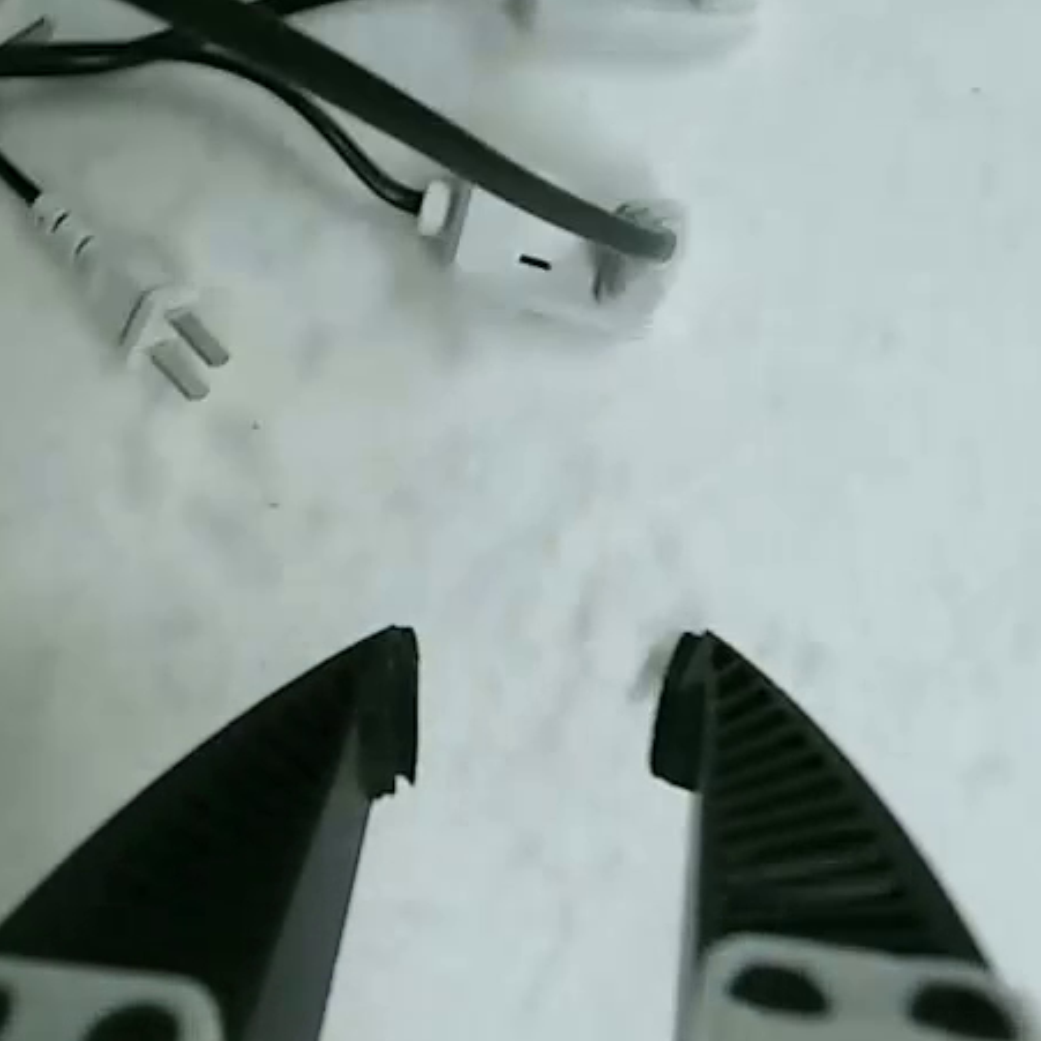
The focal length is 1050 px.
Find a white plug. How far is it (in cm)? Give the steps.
Location: (148, 317)
Edge pixels: (51, 248), (219, 366)
Apparent size = sqrt((219 - 51)**2 + (366 - 248)**2) = 205 px
Actual size ~ 4.5 cm
Distance = focal length * actual size / apparent size = 1050 * 4.5 / 205 = 23.0 cm
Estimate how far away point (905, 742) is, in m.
0.254
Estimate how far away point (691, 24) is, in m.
0.213
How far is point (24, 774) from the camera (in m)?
0.258
